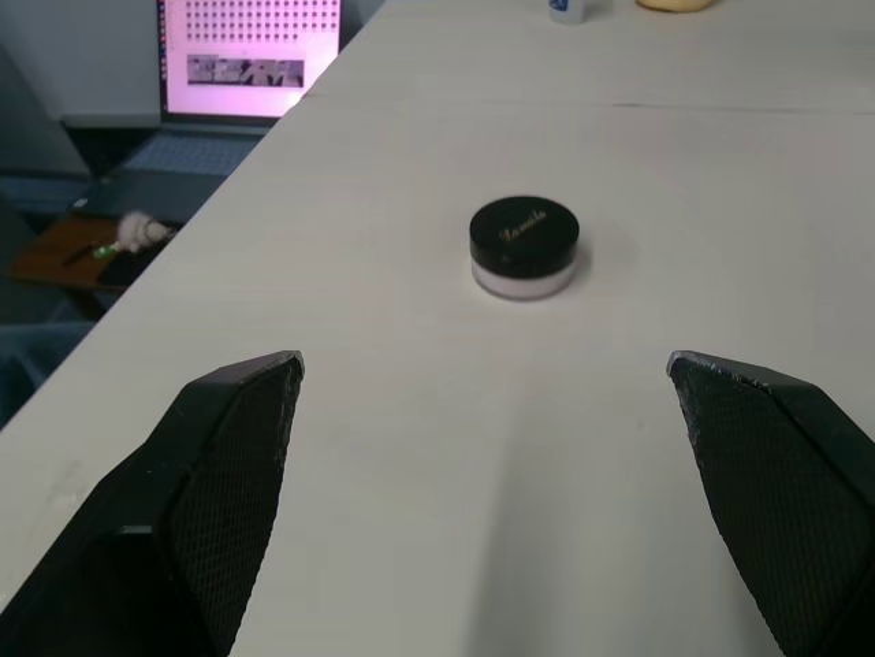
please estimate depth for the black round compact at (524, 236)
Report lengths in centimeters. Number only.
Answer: 26.8
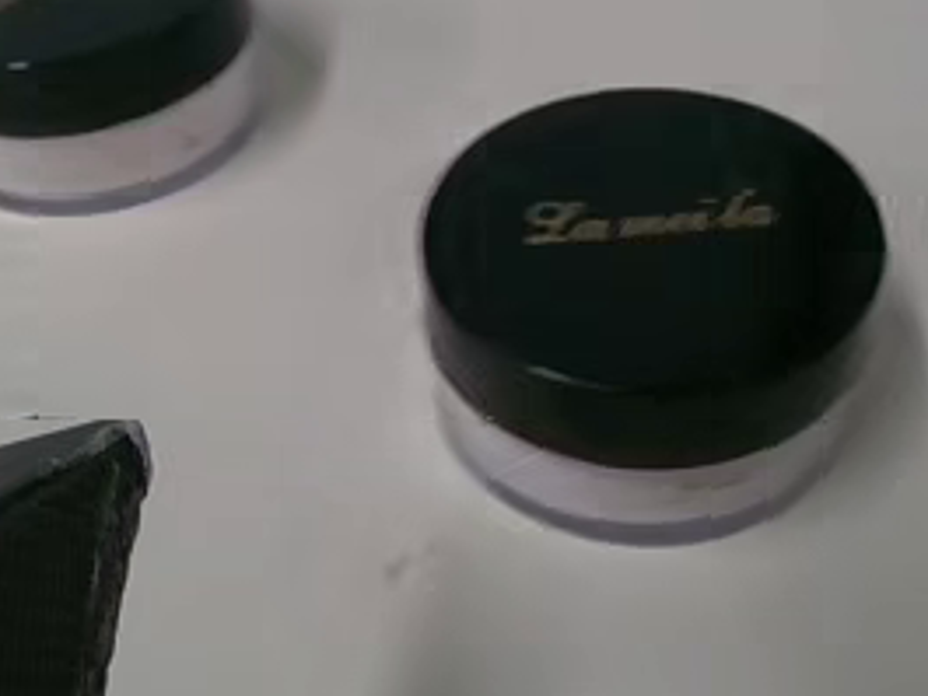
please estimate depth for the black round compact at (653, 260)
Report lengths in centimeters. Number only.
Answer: 16.2
